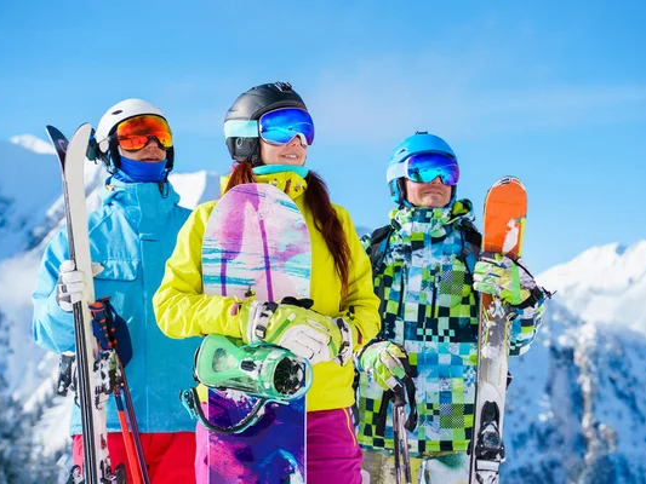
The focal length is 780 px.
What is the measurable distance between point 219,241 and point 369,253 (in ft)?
4.81

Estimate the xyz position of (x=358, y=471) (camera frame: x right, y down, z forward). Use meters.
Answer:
(0.13, 0.88, 2.98)

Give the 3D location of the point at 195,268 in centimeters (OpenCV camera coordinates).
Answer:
(-47, 10, 288)

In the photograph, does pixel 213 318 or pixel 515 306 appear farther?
pixel 515 306

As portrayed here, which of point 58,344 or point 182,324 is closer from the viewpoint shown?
point 182,324

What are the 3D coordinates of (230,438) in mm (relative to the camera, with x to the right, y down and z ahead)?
(-330, 706, 2786)

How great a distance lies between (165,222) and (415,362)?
1484 mm

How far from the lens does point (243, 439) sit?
2.78 m

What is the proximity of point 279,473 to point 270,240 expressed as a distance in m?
0.86

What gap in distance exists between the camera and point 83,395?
3343 mm

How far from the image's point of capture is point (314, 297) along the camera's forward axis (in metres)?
2.98

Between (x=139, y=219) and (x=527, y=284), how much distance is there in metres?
1.99

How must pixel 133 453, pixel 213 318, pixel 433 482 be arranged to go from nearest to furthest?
1. pixel 213 318
2. pixel 133 453
3. pixel 433 482

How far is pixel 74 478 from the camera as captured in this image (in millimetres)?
3473

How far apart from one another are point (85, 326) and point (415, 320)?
1.68m

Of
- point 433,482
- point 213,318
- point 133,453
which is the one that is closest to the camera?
point 213,318

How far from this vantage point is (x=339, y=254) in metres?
3.00

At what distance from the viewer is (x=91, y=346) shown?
11.3 feet

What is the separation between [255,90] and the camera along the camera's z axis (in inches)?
126

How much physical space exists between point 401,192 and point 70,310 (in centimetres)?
194

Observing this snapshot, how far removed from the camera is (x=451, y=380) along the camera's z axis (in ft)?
13.4

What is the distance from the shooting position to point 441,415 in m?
4.08

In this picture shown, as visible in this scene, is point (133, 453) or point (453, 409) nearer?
point (133, 453)
